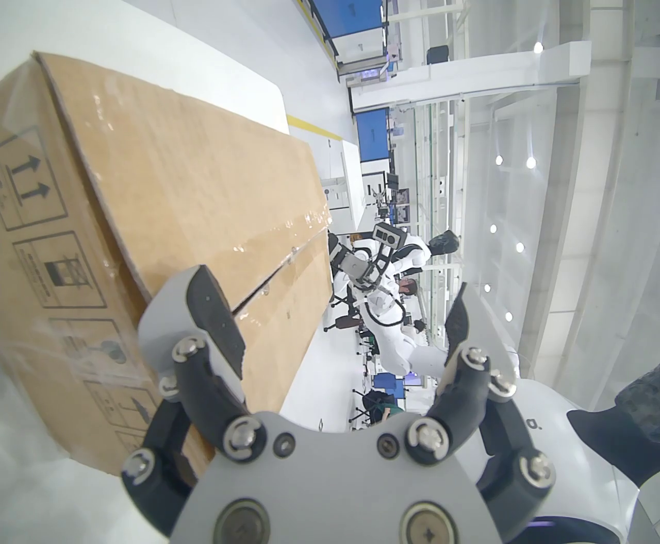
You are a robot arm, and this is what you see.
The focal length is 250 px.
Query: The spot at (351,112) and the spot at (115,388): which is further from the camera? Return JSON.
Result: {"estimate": "spot at (351,112)"}
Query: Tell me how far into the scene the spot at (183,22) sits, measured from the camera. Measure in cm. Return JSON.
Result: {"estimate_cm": 109}
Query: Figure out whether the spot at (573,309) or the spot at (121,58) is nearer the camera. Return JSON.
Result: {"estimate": "spot at (121,58)"}
